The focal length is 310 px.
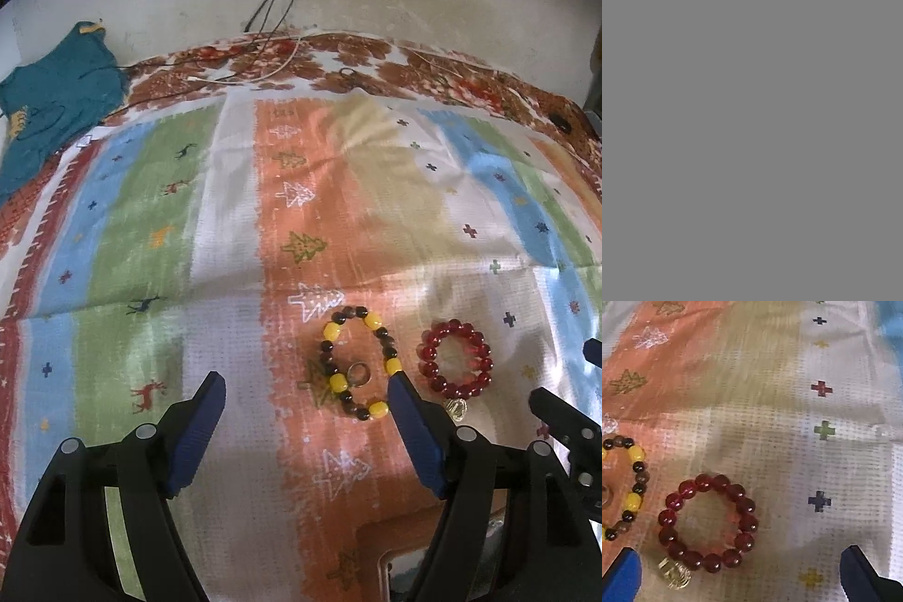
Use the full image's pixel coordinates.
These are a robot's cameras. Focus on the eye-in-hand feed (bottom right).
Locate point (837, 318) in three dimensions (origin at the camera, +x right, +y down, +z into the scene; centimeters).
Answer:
(10.3, -16.1, 33.3)

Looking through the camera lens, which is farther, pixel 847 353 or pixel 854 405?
pixel 847 353

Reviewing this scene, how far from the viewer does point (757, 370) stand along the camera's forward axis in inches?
11.04

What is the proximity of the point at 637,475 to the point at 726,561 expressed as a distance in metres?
0.097

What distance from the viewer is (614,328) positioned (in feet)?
1.090

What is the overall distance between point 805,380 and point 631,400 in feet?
0.532

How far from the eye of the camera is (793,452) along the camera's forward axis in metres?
0.229

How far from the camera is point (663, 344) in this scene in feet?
1.021

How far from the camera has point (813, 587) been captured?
175 mm

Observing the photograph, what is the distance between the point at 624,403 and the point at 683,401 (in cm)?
6.1

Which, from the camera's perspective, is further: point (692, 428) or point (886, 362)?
point (886, 362)

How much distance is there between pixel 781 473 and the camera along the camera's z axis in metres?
0.223

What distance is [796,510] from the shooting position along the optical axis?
0.208m

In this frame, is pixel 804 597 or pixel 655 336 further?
pixel 655 336

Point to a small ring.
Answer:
(602, 496)

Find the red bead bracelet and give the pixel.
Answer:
(707, 522)

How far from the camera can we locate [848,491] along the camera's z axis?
0.690 ft

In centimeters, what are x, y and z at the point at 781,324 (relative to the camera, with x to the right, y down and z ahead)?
(3.3, -14.4, 32.3)

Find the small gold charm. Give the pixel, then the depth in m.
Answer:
[675, 573], 0.186 m

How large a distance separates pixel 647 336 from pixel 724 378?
0.124 m
